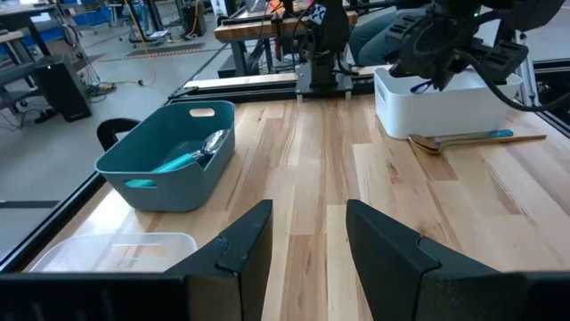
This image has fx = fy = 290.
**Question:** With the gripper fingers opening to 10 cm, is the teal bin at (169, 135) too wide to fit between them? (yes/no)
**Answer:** Yes.

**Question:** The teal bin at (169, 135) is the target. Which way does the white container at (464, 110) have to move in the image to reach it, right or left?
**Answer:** Left.

